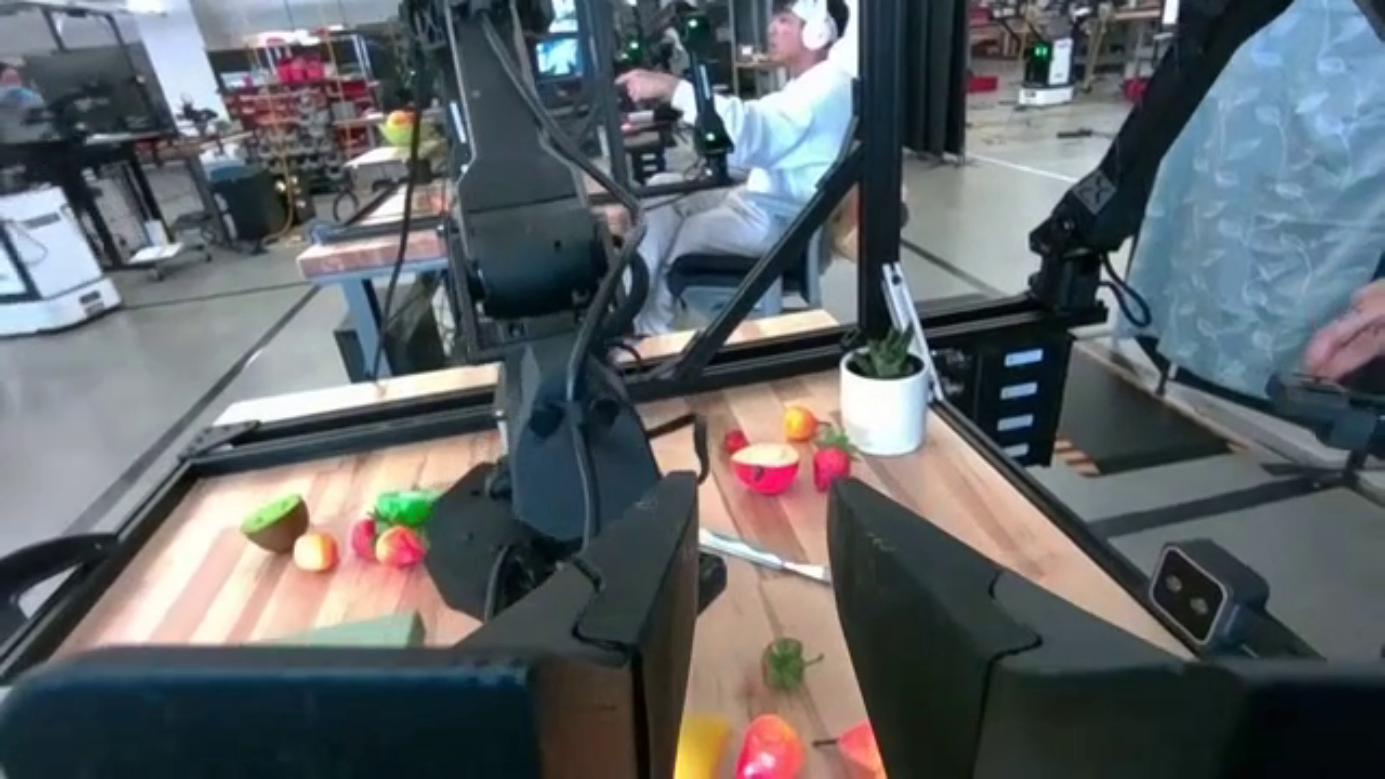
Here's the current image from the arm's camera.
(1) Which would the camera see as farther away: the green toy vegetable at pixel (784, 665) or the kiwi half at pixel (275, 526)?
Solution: The kiwi half, by depth.
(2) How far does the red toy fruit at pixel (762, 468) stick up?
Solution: I'd say 2.6 cm.
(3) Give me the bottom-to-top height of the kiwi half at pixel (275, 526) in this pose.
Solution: I'd say 3.2 cm.
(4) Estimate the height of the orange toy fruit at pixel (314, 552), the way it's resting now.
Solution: It's 2.1 cm tall.
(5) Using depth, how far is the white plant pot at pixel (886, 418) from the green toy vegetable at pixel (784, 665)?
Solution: Close to 25.4 cm.
